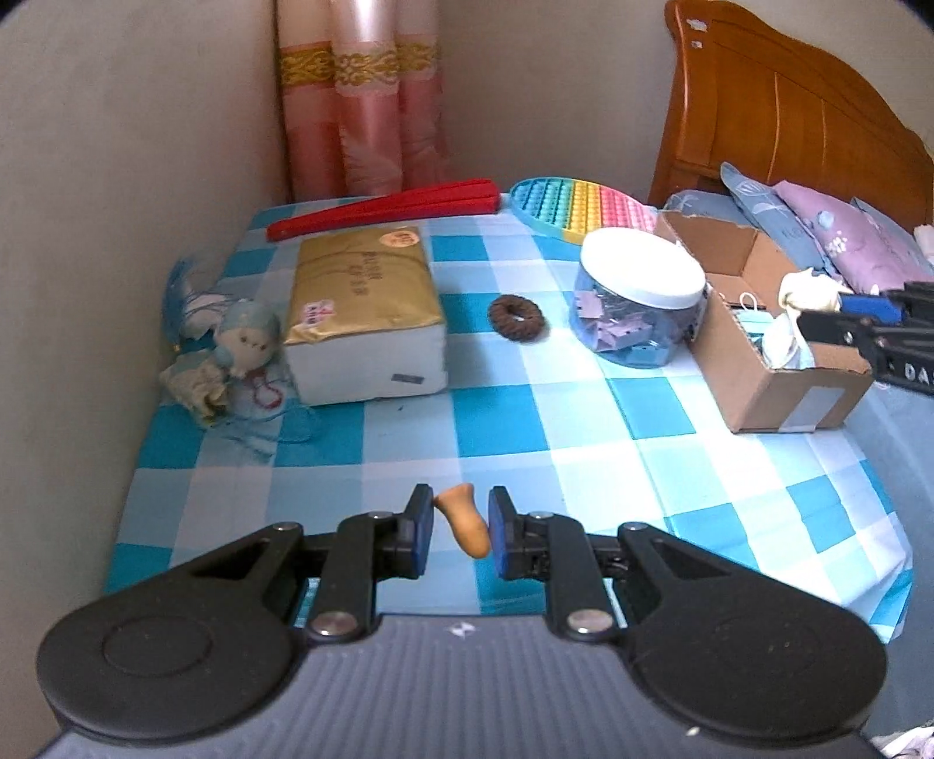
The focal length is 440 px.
Input: From the camera's viewpoint, does the cardboard box @ (x=757, y=399) sit closer or farther than the small orange soft cone?
Output: farther
Input: Does the brown scrunchie span more than 30 mm in width? True or false?
Output: true
Input: With the small orange soft cone as reference, answer right or left: where is the cardboard box @ (x=757, y=399) in the image?
Output: right
Input: To reach the brown scrunchie, does the cardboard box @ (x=757, y=399) need to go left or right, judging by the image?
Output: left
Input: Suppose the brown scrunchie doesn't move. Would the small orange soft cone have to travel farther from the camera or closer to the camera to reach it?
Output: farther
Input: What vertical direction in the picture is the small orange soft cone from the brown scrunchie, up or down?
Output: down
